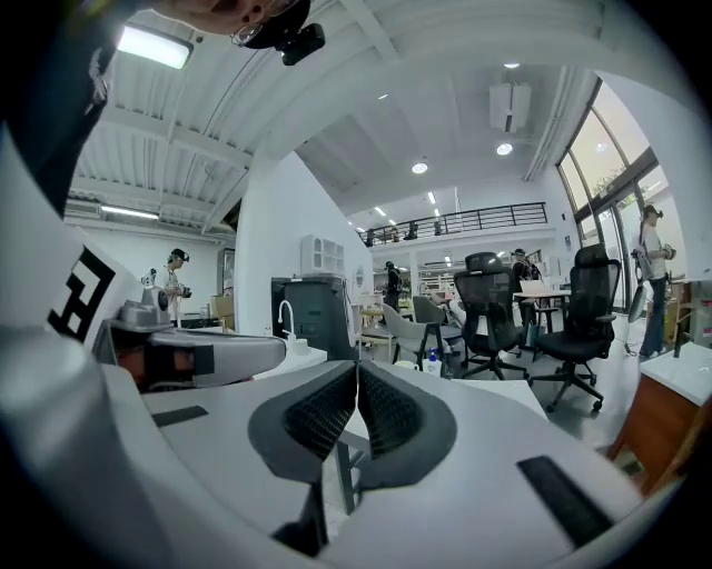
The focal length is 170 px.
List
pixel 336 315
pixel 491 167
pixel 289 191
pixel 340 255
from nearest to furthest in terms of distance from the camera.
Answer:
pixel 336 315 < pixel 289 191 < pixel 340 255 < pixel 491 167

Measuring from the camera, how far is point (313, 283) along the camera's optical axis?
148.3 centimetres

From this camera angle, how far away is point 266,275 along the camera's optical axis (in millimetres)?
1442

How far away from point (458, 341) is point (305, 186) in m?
4.05

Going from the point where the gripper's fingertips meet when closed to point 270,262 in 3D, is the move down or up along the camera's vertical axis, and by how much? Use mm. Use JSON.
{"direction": "up", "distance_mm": 228}

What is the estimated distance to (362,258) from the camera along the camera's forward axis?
16.084 feet

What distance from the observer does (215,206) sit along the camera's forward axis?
2.30 meters

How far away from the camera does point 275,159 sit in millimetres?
1544

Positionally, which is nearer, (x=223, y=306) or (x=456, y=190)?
(x=223, y=306)

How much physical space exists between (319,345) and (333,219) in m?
3.22

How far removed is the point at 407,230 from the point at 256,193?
6308mm

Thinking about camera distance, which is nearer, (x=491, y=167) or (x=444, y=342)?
(x=444, y=342)

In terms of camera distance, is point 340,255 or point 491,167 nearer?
point 340,255

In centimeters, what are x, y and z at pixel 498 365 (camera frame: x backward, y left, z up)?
(-118.4, -130.7, -77.6)

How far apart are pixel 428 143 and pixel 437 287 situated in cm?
521.8

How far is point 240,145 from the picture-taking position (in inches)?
56.12

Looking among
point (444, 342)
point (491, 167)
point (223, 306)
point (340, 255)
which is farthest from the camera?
point (491, 167)

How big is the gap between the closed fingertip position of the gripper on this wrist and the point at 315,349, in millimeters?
1104

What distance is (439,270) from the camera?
20.639 feet

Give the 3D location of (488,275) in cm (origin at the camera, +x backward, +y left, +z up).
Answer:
(-106.2, -97.7, 4.5)

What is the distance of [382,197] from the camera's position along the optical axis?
21.801 feet

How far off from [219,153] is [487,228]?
6662mm

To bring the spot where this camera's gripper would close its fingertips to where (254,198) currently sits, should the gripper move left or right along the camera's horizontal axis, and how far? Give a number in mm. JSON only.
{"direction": "left", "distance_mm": 979}

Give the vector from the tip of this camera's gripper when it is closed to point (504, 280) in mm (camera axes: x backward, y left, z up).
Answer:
(-861, -1049, 56)

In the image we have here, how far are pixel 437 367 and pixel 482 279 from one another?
2.951 ft

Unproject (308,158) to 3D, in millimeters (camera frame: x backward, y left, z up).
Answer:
(-5168, 1744, 4437)

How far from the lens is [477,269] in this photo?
1.11 meters
